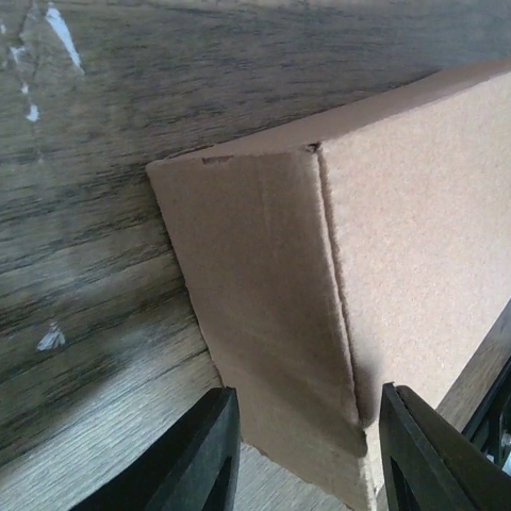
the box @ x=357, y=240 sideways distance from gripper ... right: 1 cm
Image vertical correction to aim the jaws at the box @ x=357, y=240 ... up
